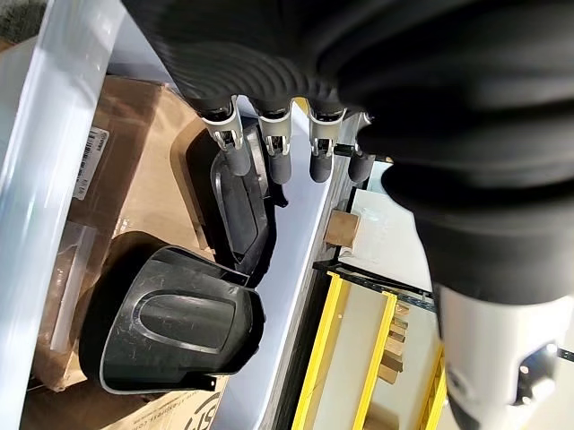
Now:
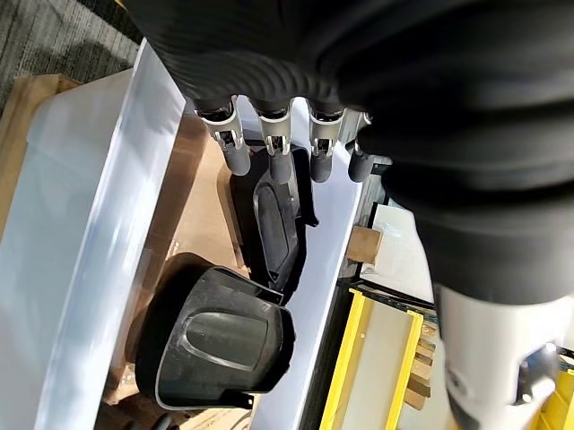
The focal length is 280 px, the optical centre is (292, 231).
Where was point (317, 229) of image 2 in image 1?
[287, 210]
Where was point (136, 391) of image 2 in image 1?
[84, 376]
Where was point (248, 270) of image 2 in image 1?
[213, 251]
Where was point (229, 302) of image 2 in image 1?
[190, 284]
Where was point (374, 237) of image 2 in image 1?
[352, 221]
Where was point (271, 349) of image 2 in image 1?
[239, 331]
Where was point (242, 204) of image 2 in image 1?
[199, 181]
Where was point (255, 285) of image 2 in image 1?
[218, 267]
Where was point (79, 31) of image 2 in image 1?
out of view
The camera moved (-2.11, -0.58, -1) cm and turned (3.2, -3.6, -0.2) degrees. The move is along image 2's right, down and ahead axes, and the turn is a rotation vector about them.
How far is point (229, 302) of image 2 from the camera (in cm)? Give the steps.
In image 1: (190, 284)
Lens distortion: small
Without the rotation = (190, 284) rotated by (-3.2, 3.6, 0.2) degrees = (208, 299)
Shift in x = 208 - 229 = -21 px
Pixels from centre = 208 - 292 = -84 px
Depth = (focal length * move right - pixels from centre * move ahead) / shift = (280 * (-2.11) - (-84) * (-1)) / (-21) = (-590.8 - 84) / (-21) = -674.8 / (-21) = 32.1 cm
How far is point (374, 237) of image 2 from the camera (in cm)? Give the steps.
In image 1: (352, 221)
Lens distortion: small
Without the rotation = (352, 221) rotated by (-3.2, 3.6, 0.2) degrees = (371, 237)
Shift in x = 371 - 374 = -3 px, too small to triangulate
Depth by eye ~ 145.9 cm
